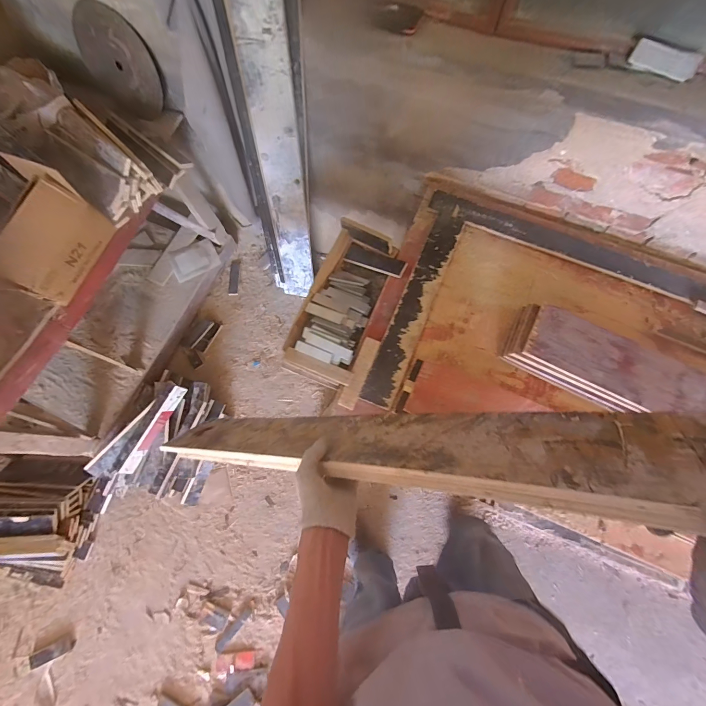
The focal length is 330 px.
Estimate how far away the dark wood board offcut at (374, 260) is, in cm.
96.1
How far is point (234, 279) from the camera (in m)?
1.679
